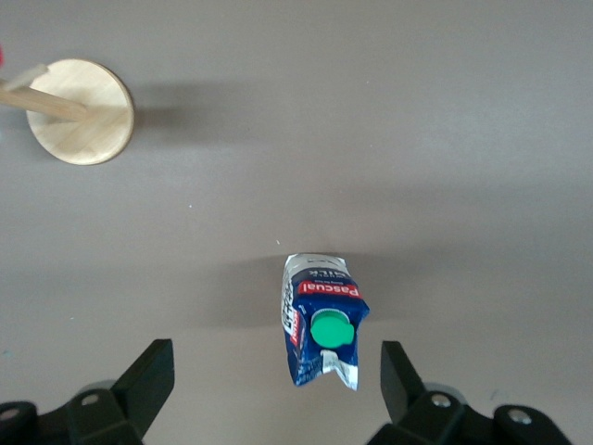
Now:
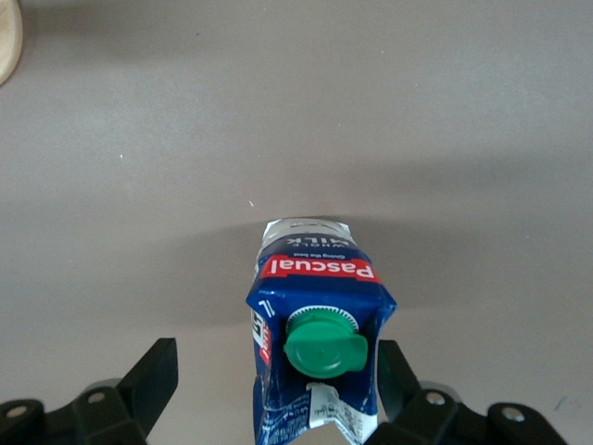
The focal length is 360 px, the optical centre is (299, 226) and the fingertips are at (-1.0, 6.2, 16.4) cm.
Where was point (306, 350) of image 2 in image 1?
[321, 332]
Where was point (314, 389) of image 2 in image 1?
[324, 354]
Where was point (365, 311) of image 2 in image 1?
[353, 312]
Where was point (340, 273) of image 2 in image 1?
[340, 292]
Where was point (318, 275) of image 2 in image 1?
[328, 293]
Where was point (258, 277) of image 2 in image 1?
[296, 293]
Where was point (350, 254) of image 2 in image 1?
[346, 281]
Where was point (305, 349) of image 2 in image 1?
[321, 331]
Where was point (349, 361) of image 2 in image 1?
[344, 338]
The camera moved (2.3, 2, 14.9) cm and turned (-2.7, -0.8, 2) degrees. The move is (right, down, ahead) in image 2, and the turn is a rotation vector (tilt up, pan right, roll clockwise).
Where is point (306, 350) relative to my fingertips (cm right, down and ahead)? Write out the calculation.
Match in image 1: (321, 332)
Lens distortion: small
Without the rotation = (321, 332) rotated by (2.7, 0.8, -2) degrees = (329, 313)
Shift in y = 313 - 350 = -37 px
Pixels from centre = 313 - 226 = 87 px
Depth = (focal length · move down - pixels from centre · move ahead) / shift = (360 · 2 - 87 · 14.9) / (-37) = (720 - 1296.3) / (-37) = -576.3 / (-37) = 15.6 cm
Right of the camera = (x - centre x) · depth / focal length = (306 - 299) · 15.6 / 360 = 0.3 cm
Down from the camera = (y - centre y) · depth / focal length = (350 - 226) · 15.6 / 360 = 5.4 cm
Offset = (right, down, depth) - fingertips = (0.3, 5.4, 15.6) - (-1.0, 6.2, 16.4) = (1.3, -0.8, -0.8) cm
Between the fingers? yes
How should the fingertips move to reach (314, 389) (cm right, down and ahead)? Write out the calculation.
Match in image 1: (324, 354)
Lens distortion: small
Without the rotation = (324, 354) rotated by (2.7, 0.8, -2) degrees = (333, 334)
Shift in y = 334 - 389 = -55 px
Pixels from centre = 334 - 226 = 108 px
Depth = (focal length · move down - pixels from centre · move ahead) / shift = (360 · 2 - 108 · 14.9) / (-55) = (720 - 1609.2) / (-55) = -889.2 / (-55) = 16.2 cm
Right of the camera = (x - centre x) · depth / focal length = (314 - 299) · 16.2 / 360 = 0.7 cm
Down from the camera = (y - centre y) · depth / focal length = (389 - 226) · 16.2 / 360 = 7.3 cm
Offset = (right, down, depth) - fingertips = (0.7, 7.3, 16.2) - (-1.0, 6.2, 16.4) = (1.7, 1.1, -0.2) cm
Between the fingers? maybe
